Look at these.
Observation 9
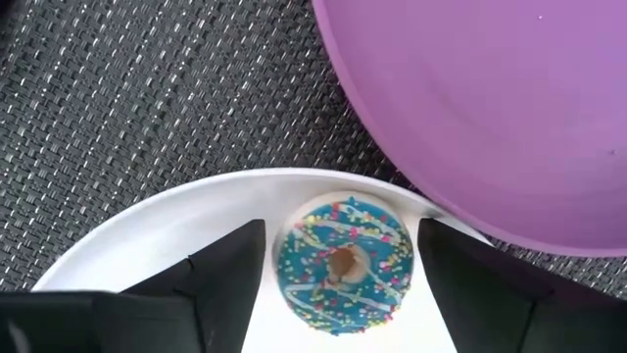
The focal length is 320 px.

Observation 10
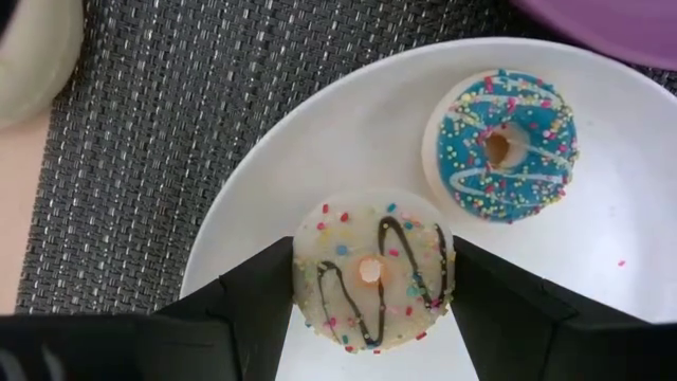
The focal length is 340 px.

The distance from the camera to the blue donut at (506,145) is 4.1 inches.
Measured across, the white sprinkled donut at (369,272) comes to 1.7 inches.
